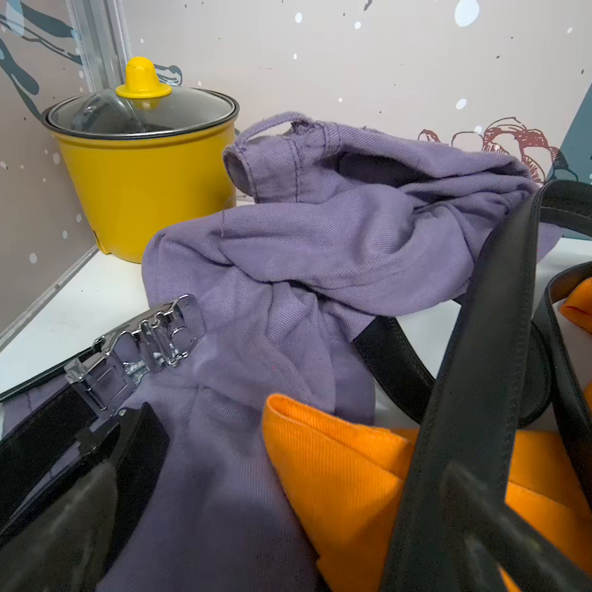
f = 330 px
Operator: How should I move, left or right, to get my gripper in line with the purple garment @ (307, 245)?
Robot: right
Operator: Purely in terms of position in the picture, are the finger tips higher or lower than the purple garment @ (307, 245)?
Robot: lower
